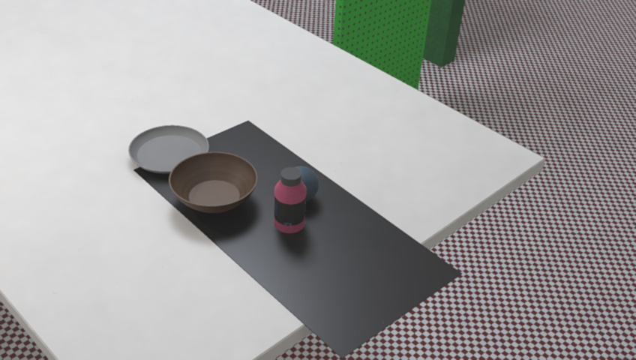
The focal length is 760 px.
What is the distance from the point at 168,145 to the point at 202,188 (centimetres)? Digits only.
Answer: 14.1
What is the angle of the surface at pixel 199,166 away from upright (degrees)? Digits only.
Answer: 36
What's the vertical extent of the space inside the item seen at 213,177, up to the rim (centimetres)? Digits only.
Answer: 3.6
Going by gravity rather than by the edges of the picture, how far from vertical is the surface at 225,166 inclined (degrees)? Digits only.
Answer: 38
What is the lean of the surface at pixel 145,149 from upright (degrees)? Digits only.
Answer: 90
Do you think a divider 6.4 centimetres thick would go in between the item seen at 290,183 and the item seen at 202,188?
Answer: no
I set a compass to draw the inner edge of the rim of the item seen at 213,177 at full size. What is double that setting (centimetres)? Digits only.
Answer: 13.2
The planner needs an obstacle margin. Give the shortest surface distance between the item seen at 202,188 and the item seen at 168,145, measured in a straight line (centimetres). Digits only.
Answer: 2.0
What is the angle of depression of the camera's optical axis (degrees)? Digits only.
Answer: 38
